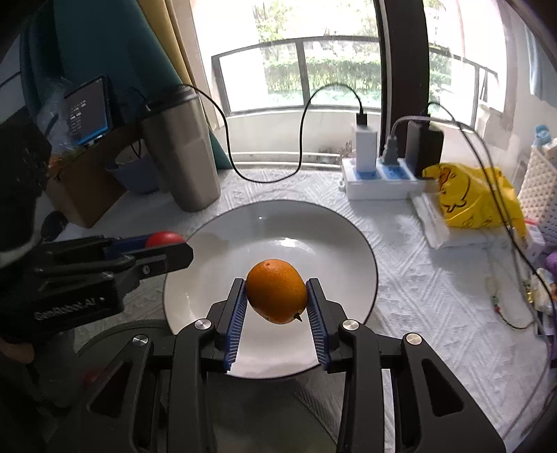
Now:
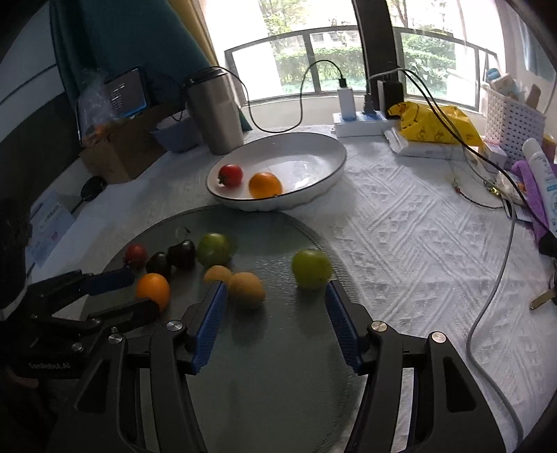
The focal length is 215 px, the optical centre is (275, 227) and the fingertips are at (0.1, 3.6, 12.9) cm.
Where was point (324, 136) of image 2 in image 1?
[339, 214]
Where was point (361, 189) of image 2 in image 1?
[388, 322]
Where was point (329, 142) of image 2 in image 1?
[346, 230]
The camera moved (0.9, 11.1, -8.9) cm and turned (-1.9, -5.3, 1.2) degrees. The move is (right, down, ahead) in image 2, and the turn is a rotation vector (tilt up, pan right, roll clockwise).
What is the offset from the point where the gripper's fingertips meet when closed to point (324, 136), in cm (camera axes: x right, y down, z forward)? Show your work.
Match in image 1: (339, 214)
Lens distortion: too large to triangulate
Depth ~ 27.9 cm
Right of the camera ~ 7.0 cm
Down from the camera ~ -13.0 cm
From the fingertips = (right, down, depth) - fingertips = (7.0, -13.0, 27.9) - (0.1, 3.6, 12.9) = (6.9, -16.6, 15.0) cm
Between the fingers? no
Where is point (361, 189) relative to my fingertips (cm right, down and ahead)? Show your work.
Match in image 1: (388, 322)
Lens distortion: too large to triangulate
Depth ~ 22.2 cm
Right of the camera ~ 9.5 cm
Down from the camera ~ -4.2 cm
From the fingertips = (right, down, depth) - fingertips = (9.5, -4.2, 22.2) - (0.1, 3.6, 12.9) = (9.4, -7.8, 9.3) cm
Between the fingers? no
